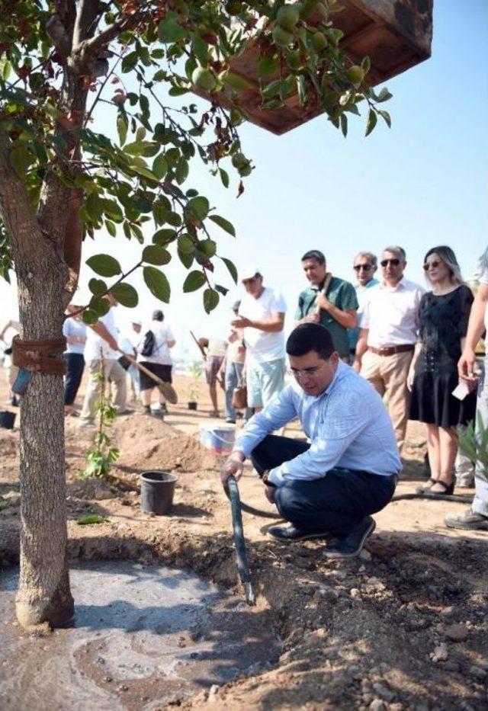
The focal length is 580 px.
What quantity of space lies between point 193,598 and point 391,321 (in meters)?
3.08

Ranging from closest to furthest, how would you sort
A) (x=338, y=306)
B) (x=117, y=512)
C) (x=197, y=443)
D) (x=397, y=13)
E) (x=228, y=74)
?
(x=228, y=74)
(x=397, y=13)
(x=117, y=512)
(x=338, y=306)
(x=197, y=443)

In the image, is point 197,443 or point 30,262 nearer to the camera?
point 30,262

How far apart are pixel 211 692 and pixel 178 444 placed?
13.5ft

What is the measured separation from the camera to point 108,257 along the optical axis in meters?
1.64

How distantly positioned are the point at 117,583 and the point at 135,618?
0.34 meters

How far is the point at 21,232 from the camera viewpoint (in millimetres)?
2045

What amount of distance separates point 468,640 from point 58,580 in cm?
159

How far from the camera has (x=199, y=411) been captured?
11359mm

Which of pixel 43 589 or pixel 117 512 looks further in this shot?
pixel 117 512

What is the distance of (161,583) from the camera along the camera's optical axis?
283 centimetres

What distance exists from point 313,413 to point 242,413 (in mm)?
7139

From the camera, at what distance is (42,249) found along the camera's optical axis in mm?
2098

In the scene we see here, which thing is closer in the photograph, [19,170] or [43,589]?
[19,170]

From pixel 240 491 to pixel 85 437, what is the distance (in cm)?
266

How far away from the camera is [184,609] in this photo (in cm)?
259

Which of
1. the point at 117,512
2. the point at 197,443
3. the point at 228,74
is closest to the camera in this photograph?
the point at 228,74

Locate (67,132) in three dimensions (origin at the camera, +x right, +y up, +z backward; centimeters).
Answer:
(-62, 79, -206)

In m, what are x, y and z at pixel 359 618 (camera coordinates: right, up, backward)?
(0.44, -0.99, -2.20)

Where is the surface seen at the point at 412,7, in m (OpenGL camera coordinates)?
(0.59, 1.22, -2.04)

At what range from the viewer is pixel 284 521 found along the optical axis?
3713 millimetres

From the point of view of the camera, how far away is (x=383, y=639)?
6.72ft

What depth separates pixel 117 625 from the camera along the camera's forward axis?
243cm
